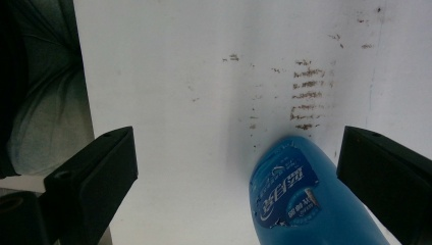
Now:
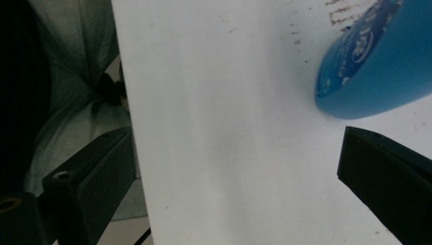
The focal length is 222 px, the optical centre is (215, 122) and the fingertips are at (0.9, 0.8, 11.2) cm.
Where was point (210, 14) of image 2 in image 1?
[177, 77]
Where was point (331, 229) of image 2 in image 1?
out of view
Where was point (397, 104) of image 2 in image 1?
out of view
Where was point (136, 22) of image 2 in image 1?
[102, 65]
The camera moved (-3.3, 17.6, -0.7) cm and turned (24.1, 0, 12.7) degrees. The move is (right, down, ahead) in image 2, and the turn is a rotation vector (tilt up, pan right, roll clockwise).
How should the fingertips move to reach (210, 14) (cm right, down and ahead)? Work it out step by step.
In image 1: (177, 77)
Lens distortion: small
Corrected for the turn = (177, 77) rotated by (-24.1, 0, -12.7) degrees = (178, 181)
Parallax in y = 181 - 14 = 167 px
Pixels from centre = 181 - 122 = 59 px
Depth = (focal length * move down - pixels from centre * move ahead) / parallax = (222 * 17.6 - 59 * (-0.7)) / 167 = (3907.2 - (-41.3)) / 167 = 3948.5 / 167 = 23.6 cm
Right of the camera = (x - centre x) * depth / focal length = (210 - 215) * 23.6 / 222 = -0.5 cm
Down from the camera = (y - centre y) * depth / focal length = (14 - 122) * 23.6 / 222 = -11.5 cm
Offset = (right, down, depth) - fingertips = (-0.5, -11.5, 23.6) - (0.9, 0.8, 11.2) = (-1.4, -12.3, 12.4) cm
Between the fingers? no
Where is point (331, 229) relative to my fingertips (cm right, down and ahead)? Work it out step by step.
In image 1: out of view, so can't triangulate
Depth by eye ~ 20.5 cm
Right of the camera ~ 10.9 cm
Down from the camera ~ 9.9 cm
Offset = (right, down, depth) - fingertips = (10.9, 9.9, 20.5) - (0.9, 0.8, 11.2) = (10.0, 9.1, 9.3) cm
Between the fingers? no
